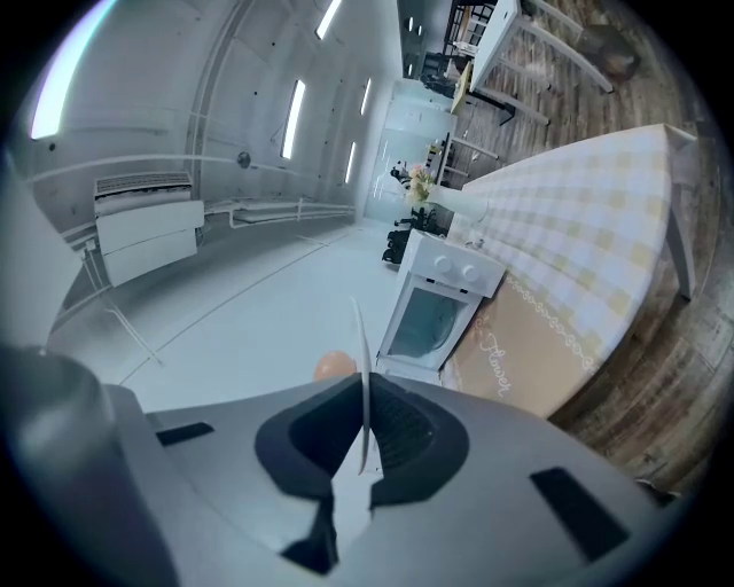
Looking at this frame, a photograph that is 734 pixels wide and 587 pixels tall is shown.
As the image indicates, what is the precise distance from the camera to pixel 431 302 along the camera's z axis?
707 millimetres

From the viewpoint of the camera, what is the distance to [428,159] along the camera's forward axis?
4029 millimetres

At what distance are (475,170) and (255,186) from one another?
3813 millimetres

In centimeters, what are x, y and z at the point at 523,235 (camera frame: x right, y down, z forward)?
(39.6, -13.9, 33.7)

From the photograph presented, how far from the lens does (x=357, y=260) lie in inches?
96.36

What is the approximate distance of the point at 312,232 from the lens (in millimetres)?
3401

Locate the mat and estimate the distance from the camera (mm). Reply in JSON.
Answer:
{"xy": [520, 343], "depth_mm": 282}

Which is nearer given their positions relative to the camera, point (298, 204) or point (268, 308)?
point (268, 308)

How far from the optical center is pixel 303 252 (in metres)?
2.279

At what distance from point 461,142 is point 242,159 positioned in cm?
260.2

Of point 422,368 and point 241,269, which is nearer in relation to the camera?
point 422,368

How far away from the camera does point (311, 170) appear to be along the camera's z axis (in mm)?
3764

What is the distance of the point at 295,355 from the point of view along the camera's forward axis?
890mm

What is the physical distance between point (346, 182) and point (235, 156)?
133.99 inches

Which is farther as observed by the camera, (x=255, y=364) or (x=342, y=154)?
(x=342, y=154)

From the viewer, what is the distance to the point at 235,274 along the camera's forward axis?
143.2cm

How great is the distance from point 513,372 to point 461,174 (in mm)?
3773

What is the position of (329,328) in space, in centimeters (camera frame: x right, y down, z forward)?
(-25.1, 25.8, 115.1)
